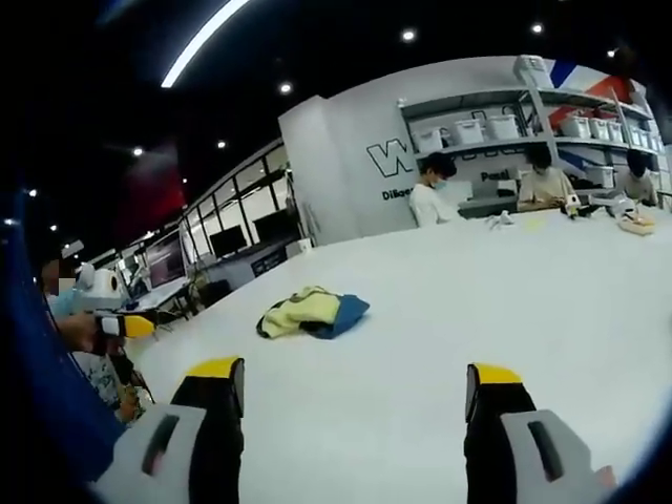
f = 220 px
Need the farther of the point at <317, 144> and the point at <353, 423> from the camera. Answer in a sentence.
The point at <317, 144> is more distant.
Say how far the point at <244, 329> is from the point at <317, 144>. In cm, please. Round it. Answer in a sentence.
I'd say 281 cm.
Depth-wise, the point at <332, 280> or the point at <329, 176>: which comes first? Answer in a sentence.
That's the point at <332, 280>.
